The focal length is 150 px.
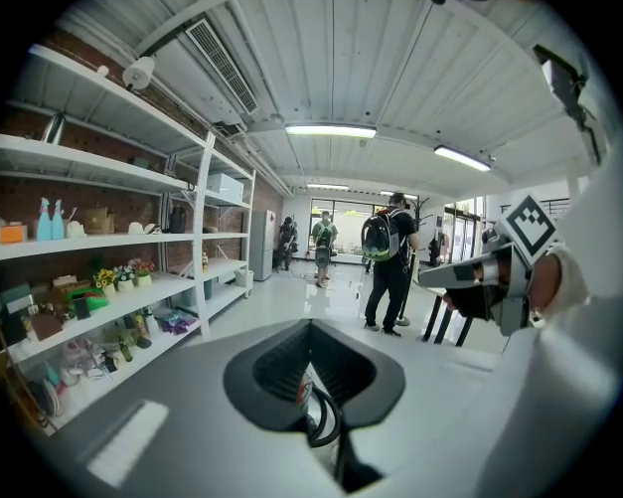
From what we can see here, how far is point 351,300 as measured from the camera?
8.002ft

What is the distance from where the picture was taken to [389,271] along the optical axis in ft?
4.60

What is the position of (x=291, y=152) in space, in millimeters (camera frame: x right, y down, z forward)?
(-429, -2086, 2921)

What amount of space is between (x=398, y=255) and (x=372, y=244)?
0.34 metres

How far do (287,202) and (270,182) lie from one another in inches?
44.34

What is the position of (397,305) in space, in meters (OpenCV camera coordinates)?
(0.890, 0.584, 1.371)

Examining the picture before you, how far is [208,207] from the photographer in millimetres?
1870

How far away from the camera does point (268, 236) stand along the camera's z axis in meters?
2.98

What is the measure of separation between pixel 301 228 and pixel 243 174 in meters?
3.32

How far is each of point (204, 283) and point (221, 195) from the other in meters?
0.99

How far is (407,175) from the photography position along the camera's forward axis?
3217 millimetres

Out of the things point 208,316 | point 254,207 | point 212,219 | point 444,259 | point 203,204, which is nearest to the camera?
point 203,204

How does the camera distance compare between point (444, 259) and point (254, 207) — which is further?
point (444, 259)

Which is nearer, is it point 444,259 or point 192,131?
point 192,131

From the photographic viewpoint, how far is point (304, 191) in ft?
15.92

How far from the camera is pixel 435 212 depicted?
488.1cm

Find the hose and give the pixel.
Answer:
[327,421]

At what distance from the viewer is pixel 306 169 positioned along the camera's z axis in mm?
3706
